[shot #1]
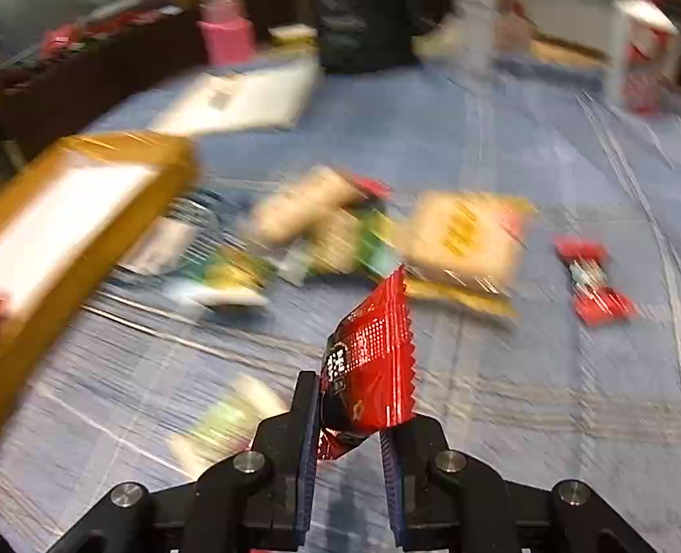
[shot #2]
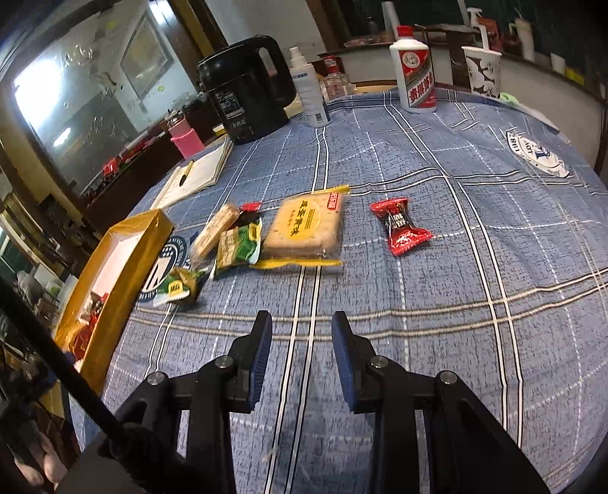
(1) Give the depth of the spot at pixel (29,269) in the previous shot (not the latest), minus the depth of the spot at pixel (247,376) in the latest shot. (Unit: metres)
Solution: 0.224 meters
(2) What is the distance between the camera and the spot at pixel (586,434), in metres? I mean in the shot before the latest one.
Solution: 0.162 meters
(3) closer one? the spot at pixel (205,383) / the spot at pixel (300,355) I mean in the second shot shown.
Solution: the spot at pixel (205,383)
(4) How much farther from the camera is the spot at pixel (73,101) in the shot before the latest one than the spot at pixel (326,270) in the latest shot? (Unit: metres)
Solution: 0.883 meters
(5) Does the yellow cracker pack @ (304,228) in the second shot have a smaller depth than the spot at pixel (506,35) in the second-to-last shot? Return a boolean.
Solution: true
